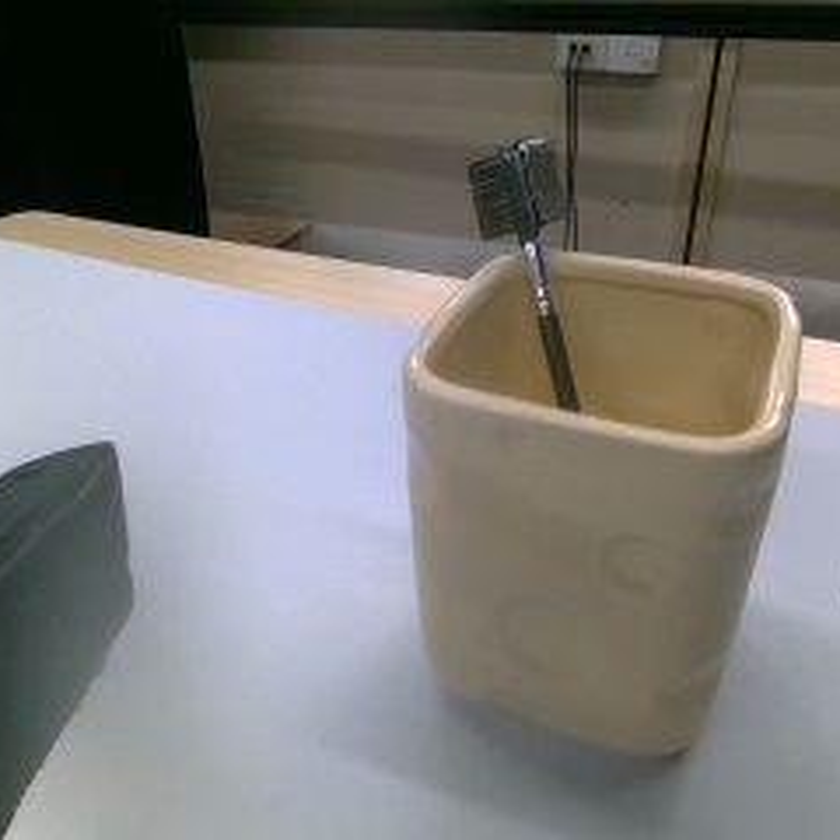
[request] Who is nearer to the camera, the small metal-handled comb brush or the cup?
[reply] the cup
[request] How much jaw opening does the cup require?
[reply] 7.8 cm
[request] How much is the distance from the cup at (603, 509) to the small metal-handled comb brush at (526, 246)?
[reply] 8.8 cm
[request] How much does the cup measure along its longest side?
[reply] 12.7 cm
